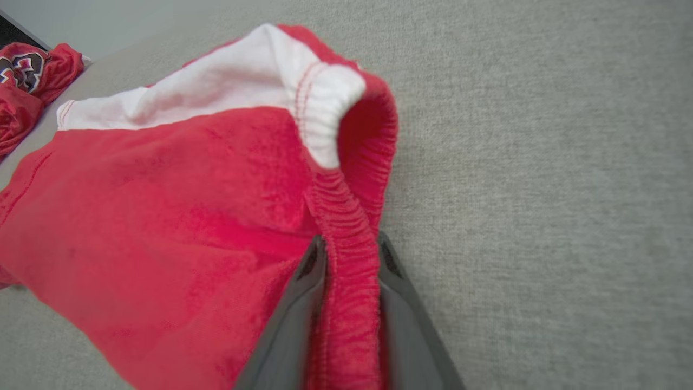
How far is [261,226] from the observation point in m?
0.11

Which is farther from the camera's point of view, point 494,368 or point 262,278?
point 262,278

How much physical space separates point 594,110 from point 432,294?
8.7 cm

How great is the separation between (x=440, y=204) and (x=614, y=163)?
5.5 cm

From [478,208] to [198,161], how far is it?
0.377 feet

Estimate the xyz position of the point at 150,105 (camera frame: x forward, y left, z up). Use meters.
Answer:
(0.146, 0.109, 0.050)

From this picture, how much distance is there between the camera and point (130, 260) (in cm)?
12.0

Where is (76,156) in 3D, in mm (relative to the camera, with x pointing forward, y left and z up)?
(164, 172, 24)

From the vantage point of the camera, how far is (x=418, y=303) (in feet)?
0.21

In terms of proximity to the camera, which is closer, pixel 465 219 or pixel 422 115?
pixel 465 219

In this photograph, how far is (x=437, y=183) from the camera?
0.318 ft

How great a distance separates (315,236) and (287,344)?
0.04m

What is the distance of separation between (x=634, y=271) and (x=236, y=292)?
0.12m

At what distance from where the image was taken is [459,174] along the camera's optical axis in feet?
0.31

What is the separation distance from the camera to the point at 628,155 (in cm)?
8.2

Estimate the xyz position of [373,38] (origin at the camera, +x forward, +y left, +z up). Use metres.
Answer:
(0.151, -0.015, 0.088)

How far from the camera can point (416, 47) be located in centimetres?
13.5

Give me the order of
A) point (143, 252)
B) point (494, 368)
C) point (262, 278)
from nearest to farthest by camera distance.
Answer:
point (494, 368) < point (262, 278) < point (143, 252)

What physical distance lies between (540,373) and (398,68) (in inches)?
5.03

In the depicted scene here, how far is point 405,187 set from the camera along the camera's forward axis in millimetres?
100

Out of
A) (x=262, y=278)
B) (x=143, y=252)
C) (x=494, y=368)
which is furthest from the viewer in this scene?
(x=143, y=252)

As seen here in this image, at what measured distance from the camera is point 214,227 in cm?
11.4

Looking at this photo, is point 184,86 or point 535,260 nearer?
point 535,260
